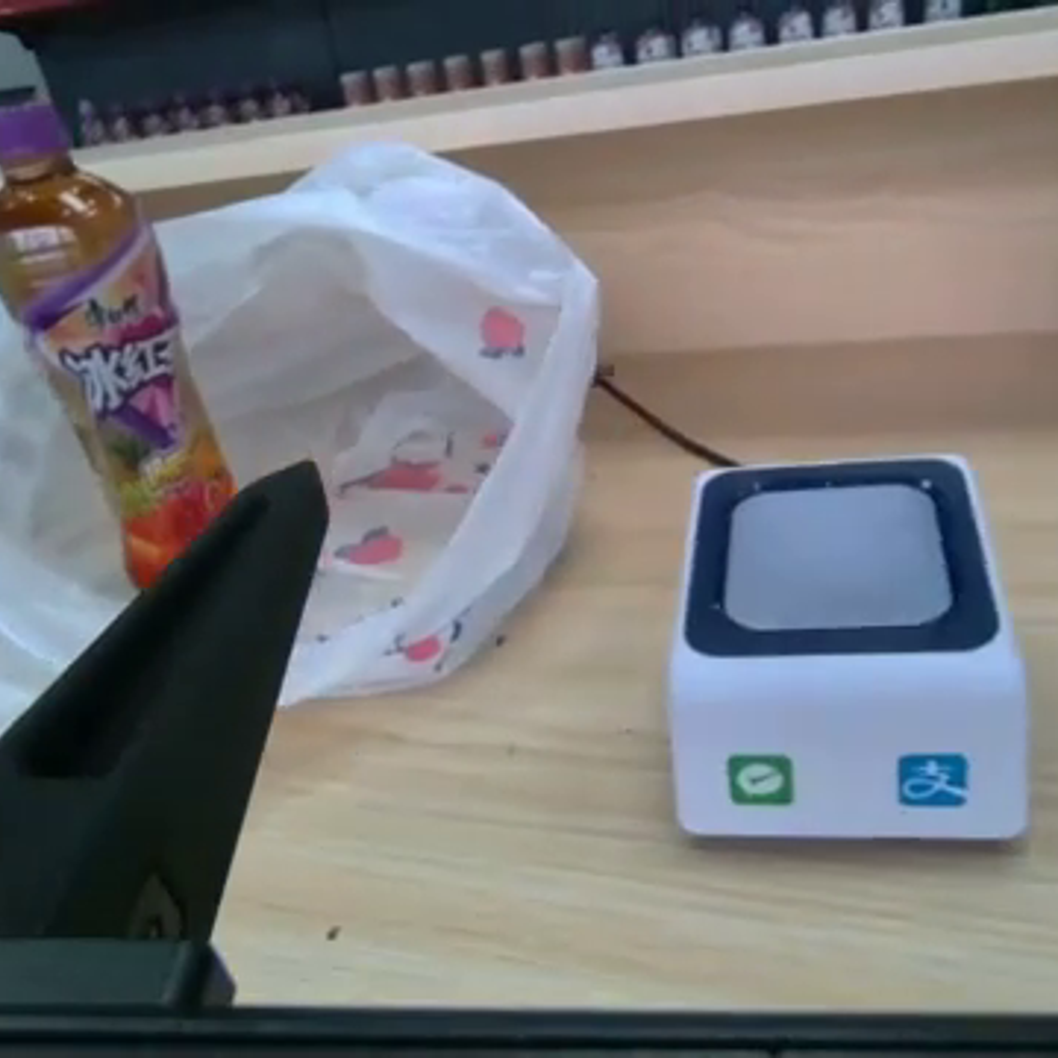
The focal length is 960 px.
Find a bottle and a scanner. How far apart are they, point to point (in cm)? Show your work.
Bottle: at (110, 339), depth ≈ 39.2 cm
Scanner: at (850, 650), depth ≈ 26.1 cm
Offset in the image plane ≈ 29.5 cm
Depth offset = 39.2 − 26.1 = 13.1 cm
Straight-line distance = √(offset in the image plane² + depth offset²) = √(29.5² + 13.1²) = 32.3 cm
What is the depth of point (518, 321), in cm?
47.4
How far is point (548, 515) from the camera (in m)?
0.395
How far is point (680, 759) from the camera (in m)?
0.269
